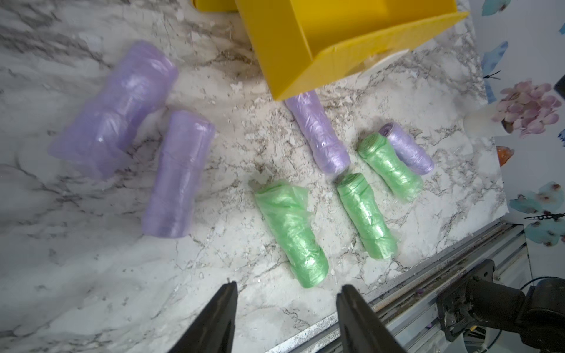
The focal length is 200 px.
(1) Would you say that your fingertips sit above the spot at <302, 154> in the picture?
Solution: no
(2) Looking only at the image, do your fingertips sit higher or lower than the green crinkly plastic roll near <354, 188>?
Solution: lower
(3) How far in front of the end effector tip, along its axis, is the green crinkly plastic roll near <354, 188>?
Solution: 15.8 cm
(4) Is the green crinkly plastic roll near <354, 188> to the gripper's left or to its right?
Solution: right
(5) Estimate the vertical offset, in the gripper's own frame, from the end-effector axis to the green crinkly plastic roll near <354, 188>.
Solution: down: 3.4 cm
